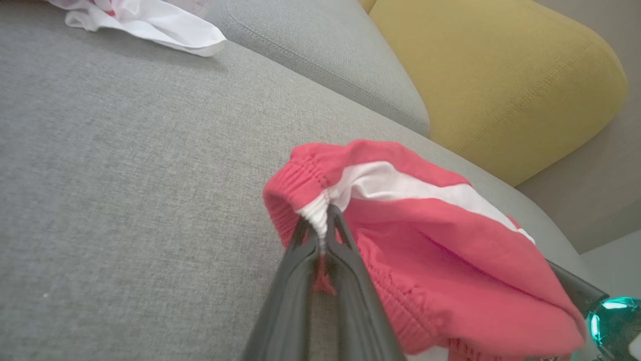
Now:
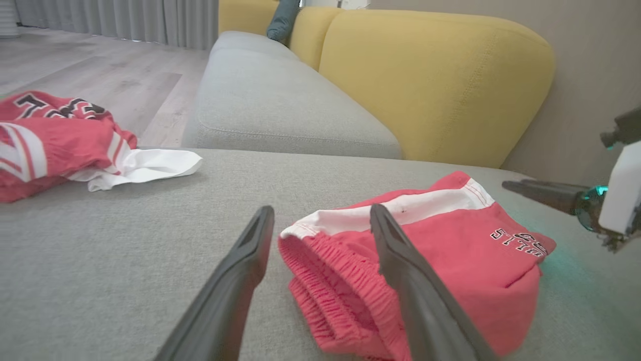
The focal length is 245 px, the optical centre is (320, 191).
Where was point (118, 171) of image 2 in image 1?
[112, 11]
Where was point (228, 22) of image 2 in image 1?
out of view
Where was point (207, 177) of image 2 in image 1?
[224, 69]
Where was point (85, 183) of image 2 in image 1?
[63, 12]
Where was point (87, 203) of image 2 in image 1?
[57, 38]
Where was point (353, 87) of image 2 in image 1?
[401, 47]
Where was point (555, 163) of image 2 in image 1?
[569, 205]
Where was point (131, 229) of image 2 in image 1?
[108, 92]
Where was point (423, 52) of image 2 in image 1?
[498, 35]
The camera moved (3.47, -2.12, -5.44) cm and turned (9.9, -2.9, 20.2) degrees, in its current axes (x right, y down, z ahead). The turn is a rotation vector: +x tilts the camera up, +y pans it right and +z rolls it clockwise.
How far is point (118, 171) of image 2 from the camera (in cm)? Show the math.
Match in image 1: (112, 11)
Lens distortion: too large to triangulate
Estimated depth ≈ 24.0 cm
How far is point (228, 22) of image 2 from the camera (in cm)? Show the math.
Match in image 1: out of view, so can't triangulate
Estimated depth ≈ 229.6 cm
